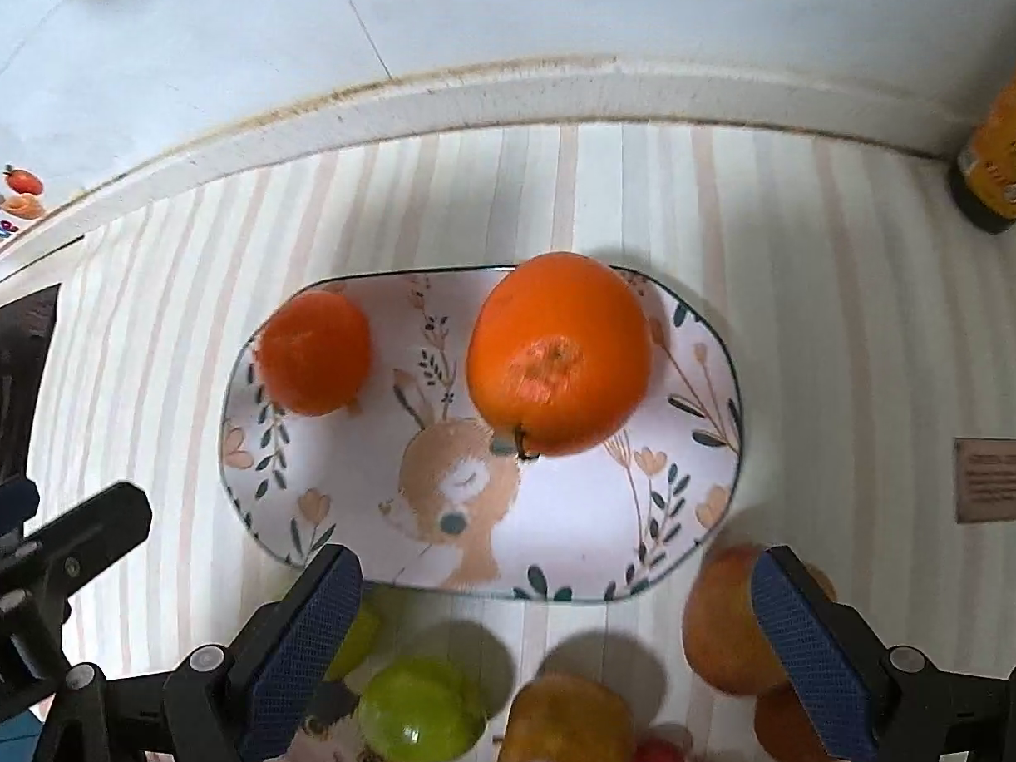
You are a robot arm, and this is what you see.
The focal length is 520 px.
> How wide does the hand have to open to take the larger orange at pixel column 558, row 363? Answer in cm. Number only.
7.7
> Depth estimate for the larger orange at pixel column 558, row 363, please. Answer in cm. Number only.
18.2
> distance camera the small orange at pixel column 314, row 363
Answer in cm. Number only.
22.5
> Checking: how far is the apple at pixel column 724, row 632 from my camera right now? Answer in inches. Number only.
7.0
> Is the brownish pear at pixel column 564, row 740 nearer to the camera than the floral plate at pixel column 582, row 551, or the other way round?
brownish pear
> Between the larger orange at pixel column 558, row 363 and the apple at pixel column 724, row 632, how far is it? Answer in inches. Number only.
4.8
